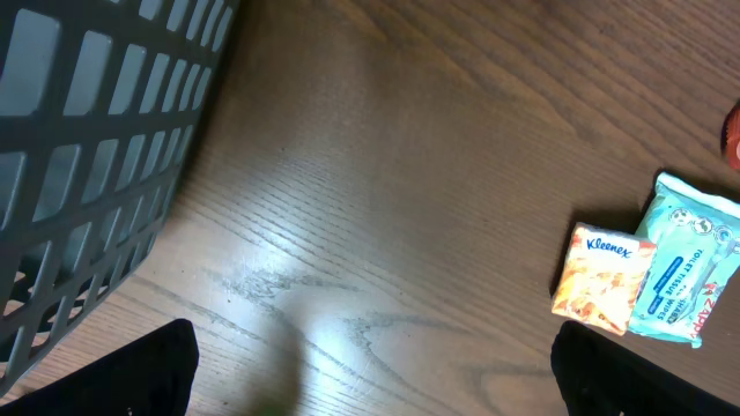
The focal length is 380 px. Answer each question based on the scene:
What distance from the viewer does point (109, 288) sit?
211mm

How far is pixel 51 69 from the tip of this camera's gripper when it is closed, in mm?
110

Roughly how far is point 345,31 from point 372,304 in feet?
0.700

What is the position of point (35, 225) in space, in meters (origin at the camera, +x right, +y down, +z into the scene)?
(-0.109, 0.005, 0.120)

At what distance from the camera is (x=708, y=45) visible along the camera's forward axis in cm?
27.8

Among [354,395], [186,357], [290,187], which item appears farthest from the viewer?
[354,395]

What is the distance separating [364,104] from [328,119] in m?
0.029

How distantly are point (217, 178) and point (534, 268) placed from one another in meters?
0.266

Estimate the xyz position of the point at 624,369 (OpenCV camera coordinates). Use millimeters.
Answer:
(47, 30, 69)

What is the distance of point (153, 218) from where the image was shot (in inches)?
9.67

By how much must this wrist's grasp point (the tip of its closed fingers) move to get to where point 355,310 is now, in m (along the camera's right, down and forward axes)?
(-0.013, 0.052, 0.221)

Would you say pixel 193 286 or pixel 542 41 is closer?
pixel 542 41

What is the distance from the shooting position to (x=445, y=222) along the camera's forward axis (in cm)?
30.2

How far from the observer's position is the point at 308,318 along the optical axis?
0.317m

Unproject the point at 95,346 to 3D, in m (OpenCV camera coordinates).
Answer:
(-0.236, 0.117, 0.316)

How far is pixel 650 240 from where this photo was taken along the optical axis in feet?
0.916

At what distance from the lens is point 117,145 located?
0.487ft

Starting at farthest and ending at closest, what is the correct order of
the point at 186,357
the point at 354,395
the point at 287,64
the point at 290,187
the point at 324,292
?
the point at 354,395
the point at 324,292
the point at 290,187
the point at 287,64
the point at 186,357

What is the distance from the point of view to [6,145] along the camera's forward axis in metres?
0.095

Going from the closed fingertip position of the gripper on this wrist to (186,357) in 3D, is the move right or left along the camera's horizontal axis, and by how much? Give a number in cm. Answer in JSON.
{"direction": "left", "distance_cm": 4.7}

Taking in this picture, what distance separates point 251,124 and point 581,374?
25.9 cm

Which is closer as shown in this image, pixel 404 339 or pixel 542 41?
pixel 542 41

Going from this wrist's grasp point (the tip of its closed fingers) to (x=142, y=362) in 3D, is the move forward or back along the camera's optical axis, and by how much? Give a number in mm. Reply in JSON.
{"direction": "back", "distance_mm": 18}

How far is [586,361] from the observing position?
81 millimetres

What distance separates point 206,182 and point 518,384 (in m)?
0.321

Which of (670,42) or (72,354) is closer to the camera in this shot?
(670,42)

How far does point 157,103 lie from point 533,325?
1.056 ft
